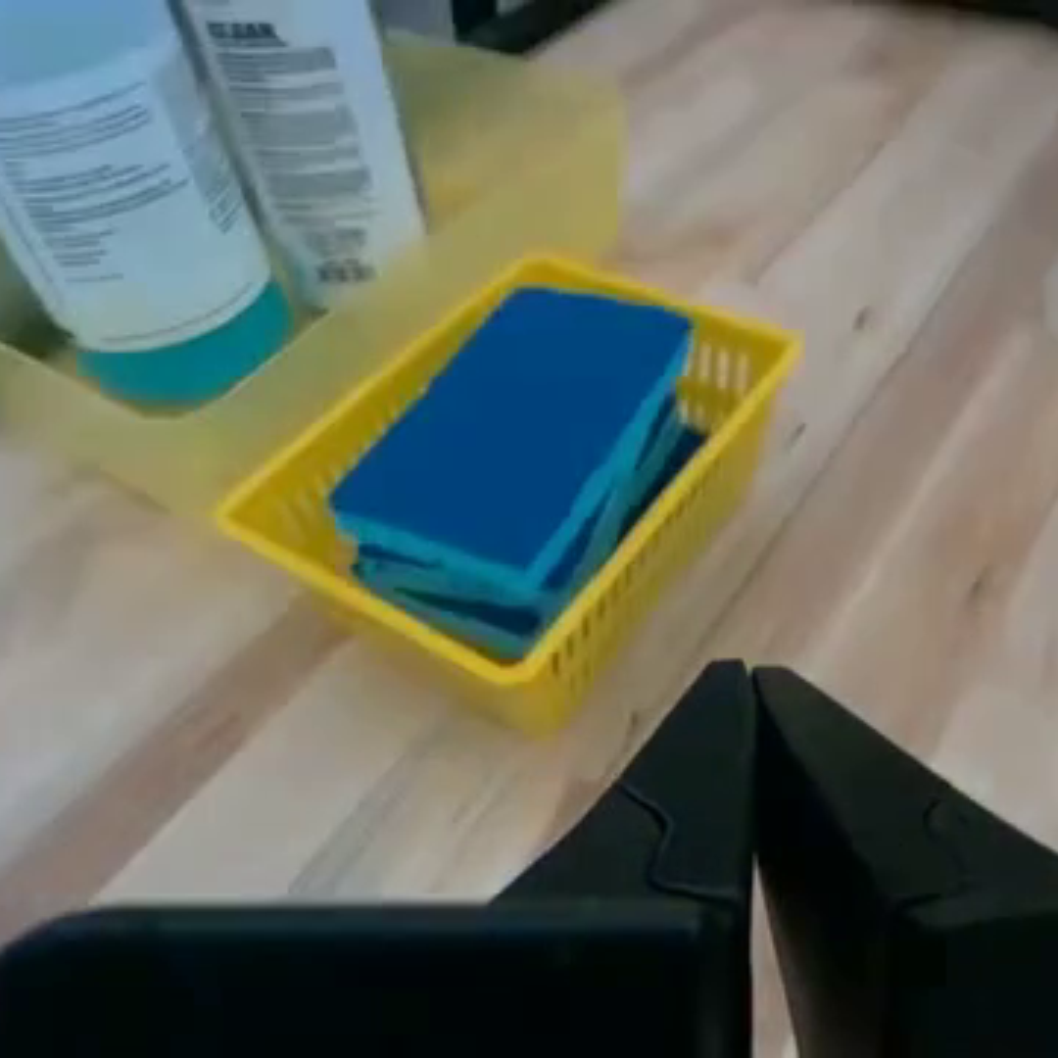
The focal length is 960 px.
**Question:** Compared to 20 cm, is the blue sponge at (x=492, y=474) wider?
**Answer:** nope

